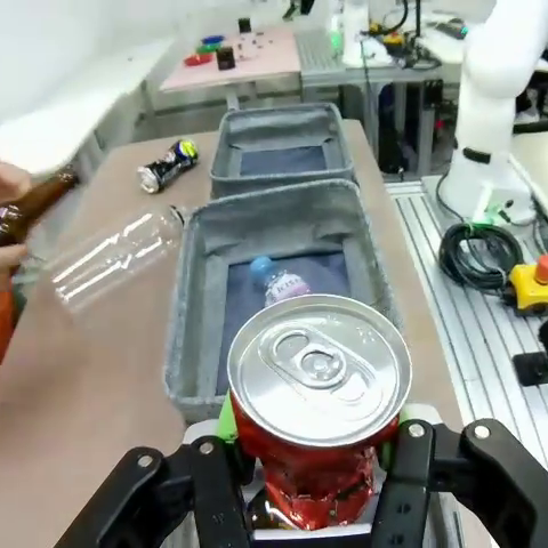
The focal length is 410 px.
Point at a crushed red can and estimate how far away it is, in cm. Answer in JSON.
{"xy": [321, 365], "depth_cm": 11.1}
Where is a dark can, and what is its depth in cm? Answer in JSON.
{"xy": [156, 176], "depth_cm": 71.4}
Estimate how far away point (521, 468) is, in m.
0.081
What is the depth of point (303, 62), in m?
1.701
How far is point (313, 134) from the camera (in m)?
0.794
